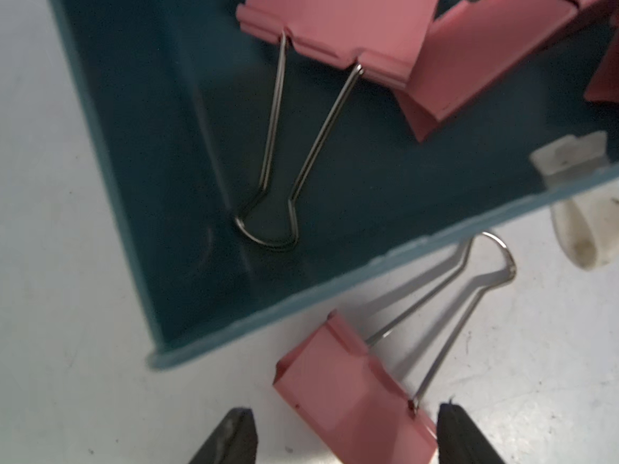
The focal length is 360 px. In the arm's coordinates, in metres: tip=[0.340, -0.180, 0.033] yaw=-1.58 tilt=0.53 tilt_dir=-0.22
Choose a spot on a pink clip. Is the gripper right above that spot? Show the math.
Pink clip: pixel (338, 394)
Spot straight below the gripper: (335, 420)
Gap right in the picture ≈ 0.001 m
Gap up in the picture ≈ 0.006 m
Picture right, in the arm's axes = (cos(yaw), sin(yaw)) = (cos(-1.58), sin(-1.58)) = (-0.009, -1.000)
Picture up, in the arm's axes = (-sin(yaw), cos(yaw)) = (1.000, -0.009)
Move = gap right × picture right + gap up × picture up = 0.001 × (-0.009, -1.000) + 0.006 × (1.000, -0.009) = (0.006, -0.001) m
Goal = tip + move = (0.340, -0.180) + (0.006, -0.001) = (0.346, -0.181) m
Distance to move = √(0.006² + (-0.001)²) = 0.006 m
Lined up (within 0.02 m)? 0.006 < 0.02, so yes
